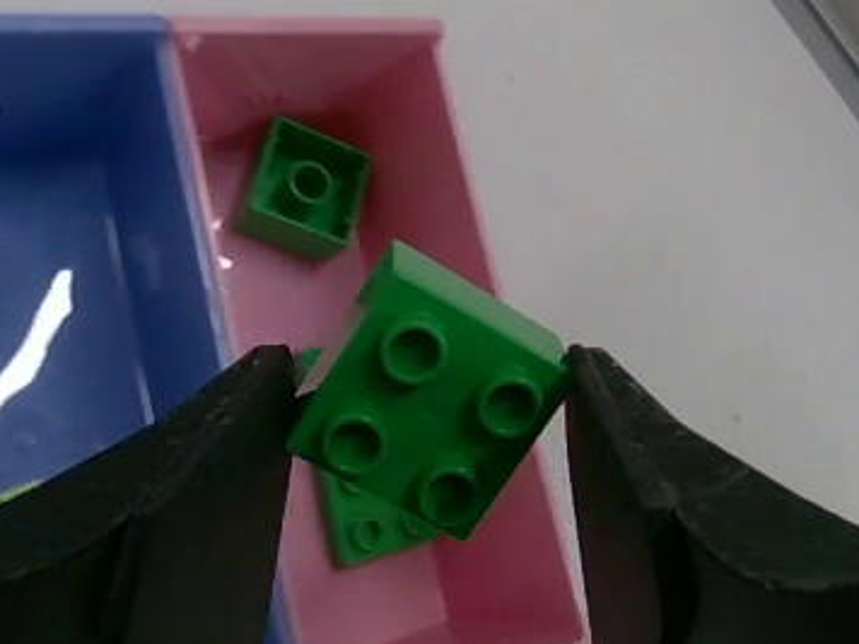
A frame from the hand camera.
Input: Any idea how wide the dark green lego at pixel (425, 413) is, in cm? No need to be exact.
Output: 3 cm
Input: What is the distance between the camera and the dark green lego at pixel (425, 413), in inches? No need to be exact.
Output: 5 in
